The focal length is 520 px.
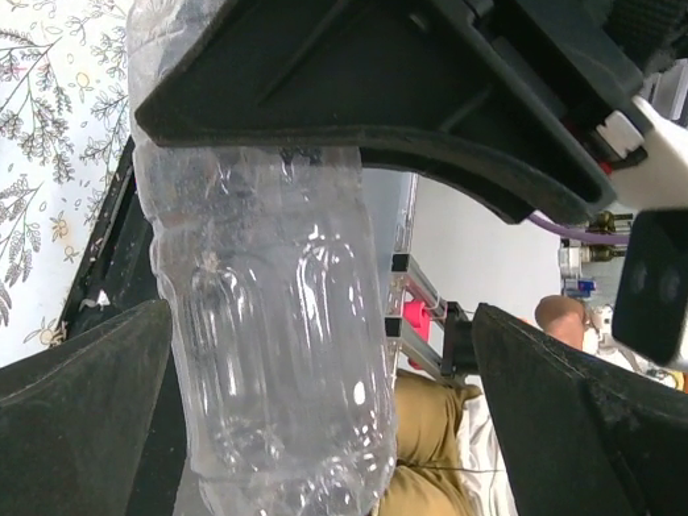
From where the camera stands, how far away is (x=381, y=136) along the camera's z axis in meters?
0.13

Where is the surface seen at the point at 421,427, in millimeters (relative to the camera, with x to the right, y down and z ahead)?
(151, 332, 1023)

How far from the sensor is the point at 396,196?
863 millimetres

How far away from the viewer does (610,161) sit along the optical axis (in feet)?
0.44

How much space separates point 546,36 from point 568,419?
8.2 cm

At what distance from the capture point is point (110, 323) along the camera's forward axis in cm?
12.0

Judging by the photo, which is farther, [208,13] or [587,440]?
[208,13]

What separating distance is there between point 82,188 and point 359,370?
0.814 feet

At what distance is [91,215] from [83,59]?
9.8 cm

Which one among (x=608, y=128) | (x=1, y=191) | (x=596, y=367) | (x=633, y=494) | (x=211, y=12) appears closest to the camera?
(x=633, y=494)

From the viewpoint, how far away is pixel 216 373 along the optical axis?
0.14 metres

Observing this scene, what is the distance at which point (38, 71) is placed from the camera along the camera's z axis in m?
0.29

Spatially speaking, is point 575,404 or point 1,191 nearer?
point 575,404

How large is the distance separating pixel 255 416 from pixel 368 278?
0.167ft

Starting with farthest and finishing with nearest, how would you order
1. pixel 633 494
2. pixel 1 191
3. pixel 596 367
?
1. pixel 1 191
2. pixel 596 367
3. pixel 633 494

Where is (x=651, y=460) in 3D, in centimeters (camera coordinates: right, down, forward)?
(4.1, 2.7, 7.0)

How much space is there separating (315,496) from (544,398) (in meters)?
0.07

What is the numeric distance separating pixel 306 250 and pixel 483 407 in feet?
3.48

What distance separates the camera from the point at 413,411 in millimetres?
1018

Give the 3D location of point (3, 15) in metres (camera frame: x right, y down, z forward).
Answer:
(-0.186, -0.133, 0.271)

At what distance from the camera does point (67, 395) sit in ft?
0.29

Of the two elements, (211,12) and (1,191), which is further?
(1,191)

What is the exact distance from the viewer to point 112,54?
0.34 m
